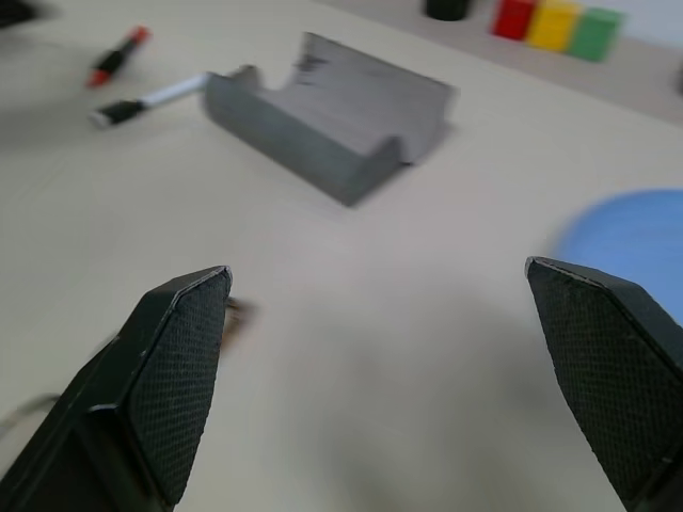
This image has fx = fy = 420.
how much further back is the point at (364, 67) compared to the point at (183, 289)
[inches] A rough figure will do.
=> The point at (364, 67) sits 10 inches further back.
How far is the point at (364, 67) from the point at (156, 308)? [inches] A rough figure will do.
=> They're about 12 inches apart.
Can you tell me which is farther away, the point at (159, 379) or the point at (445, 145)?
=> Probably the point at (445, 145).
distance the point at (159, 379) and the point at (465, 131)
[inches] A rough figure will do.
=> The distance is about 12 inches.
